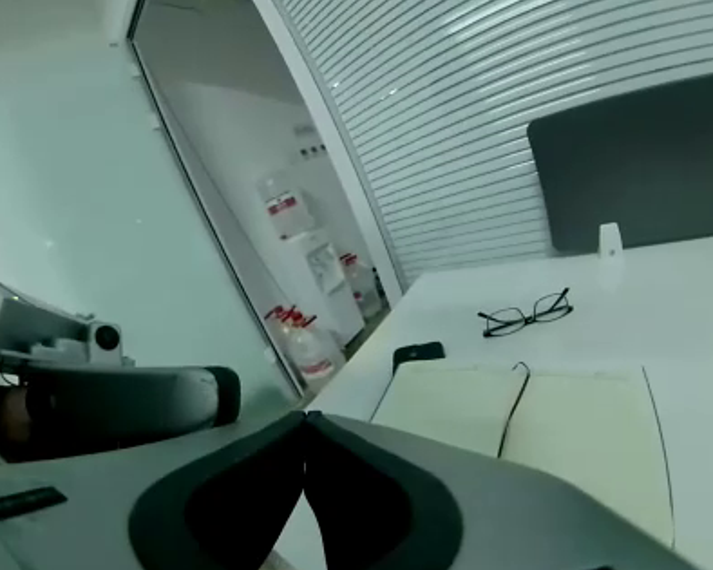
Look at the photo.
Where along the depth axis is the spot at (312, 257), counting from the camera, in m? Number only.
1.727
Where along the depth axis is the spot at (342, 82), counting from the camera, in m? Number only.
0.547
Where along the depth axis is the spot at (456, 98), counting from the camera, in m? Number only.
0.459
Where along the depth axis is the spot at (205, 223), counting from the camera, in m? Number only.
1.196
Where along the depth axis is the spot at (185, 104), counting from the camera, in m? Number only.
1.307
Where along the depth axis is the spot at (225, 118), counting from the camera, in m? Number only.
1.519
